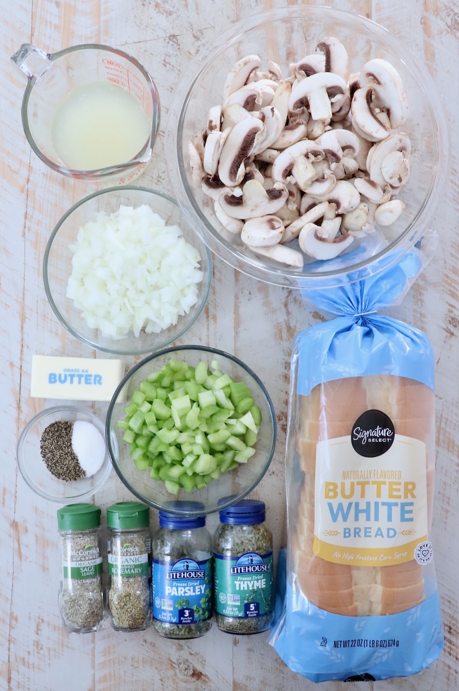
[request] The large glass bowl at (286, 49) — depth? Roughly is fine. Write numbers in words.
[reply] Seventy-three centimetres
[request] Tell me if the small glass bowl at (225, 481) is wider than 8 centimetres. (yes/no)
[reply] Yes
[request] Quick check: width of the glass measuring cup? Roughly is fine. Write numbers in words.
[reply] Eleven centimetres
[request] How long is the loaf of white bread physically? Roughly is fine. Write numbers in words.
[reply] Nineteen centimetres
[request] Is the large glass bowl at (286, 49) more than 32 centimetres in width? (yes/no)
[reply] No
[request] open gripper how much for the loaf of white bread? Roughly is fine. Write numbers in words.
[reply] Ten centimetres
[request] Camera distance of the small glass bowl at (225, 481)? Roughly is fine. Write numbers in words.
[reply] Seventy-seven centimetres
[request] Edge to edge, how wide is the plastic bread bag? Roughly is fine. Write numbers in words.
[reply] Twelve centimetres
